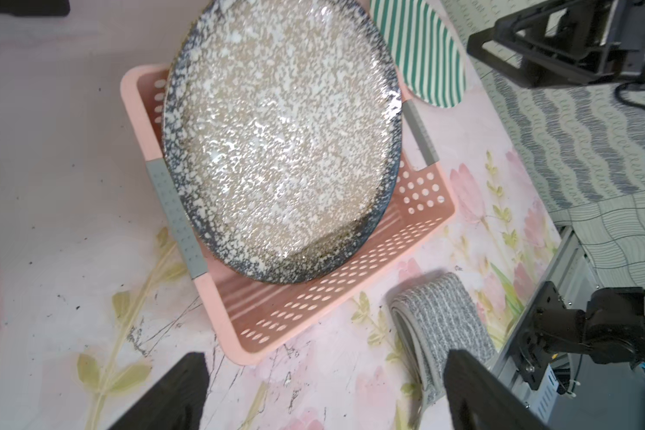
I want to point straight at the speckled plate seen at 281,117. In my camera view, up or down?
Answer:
Up.
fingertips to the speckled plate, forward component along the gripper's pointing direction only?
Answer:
About 22 centimetres.
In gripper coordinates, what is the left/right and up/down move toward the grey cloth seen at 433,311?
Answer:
Right: 13 centimetres / down: 18 centimetres.
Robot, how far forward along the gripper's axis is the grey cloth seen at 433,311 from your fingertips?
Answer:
About 20 centimetres.
